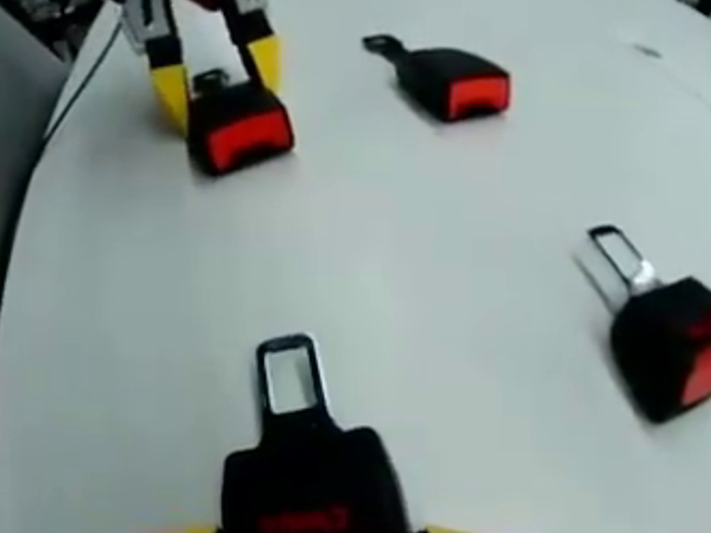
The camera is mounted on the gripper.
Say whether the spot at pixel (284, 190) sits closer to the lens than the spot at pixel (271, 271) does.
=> nope
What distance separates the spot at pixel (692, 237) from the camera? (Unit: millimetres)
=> about 199 mm
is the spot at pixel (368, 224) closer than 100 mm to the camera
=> nope
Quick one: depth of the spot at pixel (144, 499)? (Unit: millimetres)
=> about 124 mm
